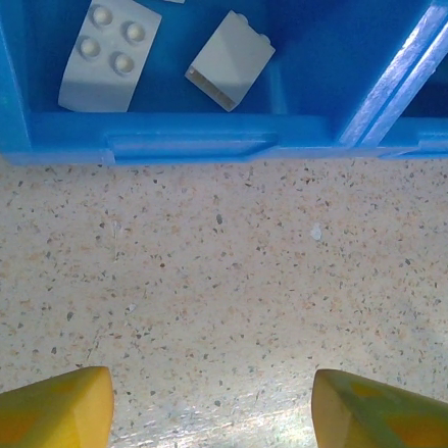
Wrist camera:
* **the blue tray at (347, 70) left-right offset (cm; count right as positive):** 5.8
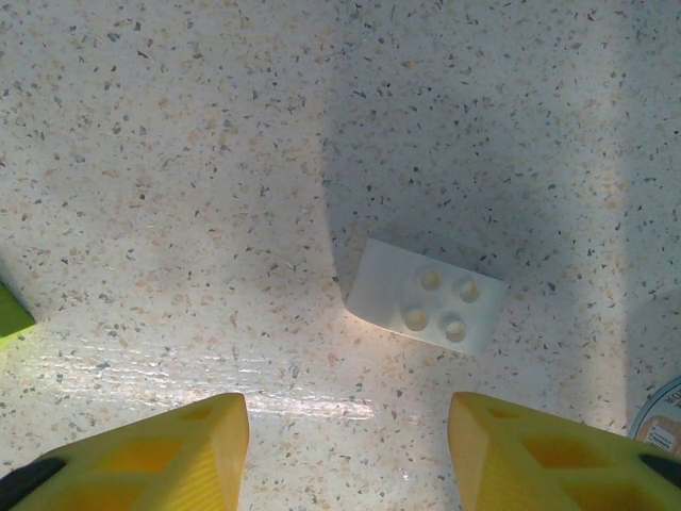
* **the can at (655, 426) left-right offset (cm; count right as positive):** 13.9
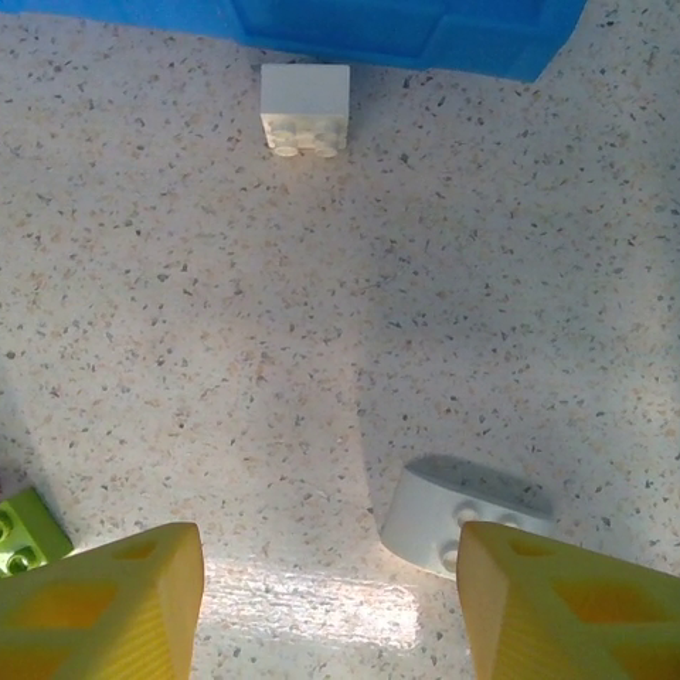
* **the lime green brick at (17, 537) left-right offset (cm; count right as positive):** -11.6
